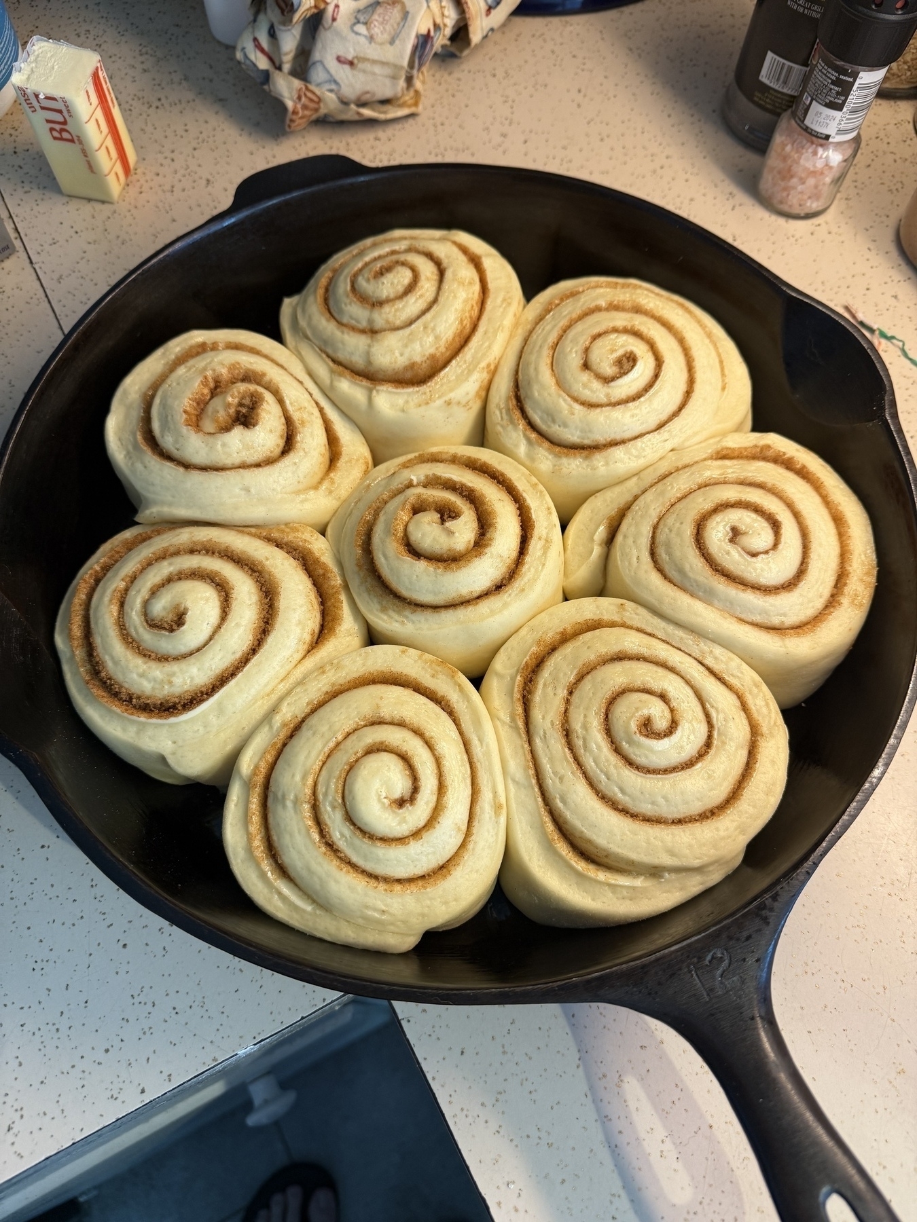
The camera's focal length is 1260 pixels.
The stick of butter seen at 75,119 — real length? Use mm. About 80 millimeters
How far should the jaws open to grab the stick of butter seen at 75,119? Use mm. About 37 millimeters
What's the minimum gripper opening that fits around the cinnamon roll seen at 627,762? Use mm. About 96 millimeters
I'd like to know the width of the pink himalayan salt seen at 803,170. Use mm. About 39 millimeters
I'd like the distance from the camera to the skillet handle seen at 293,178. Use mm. About 505 millimeters
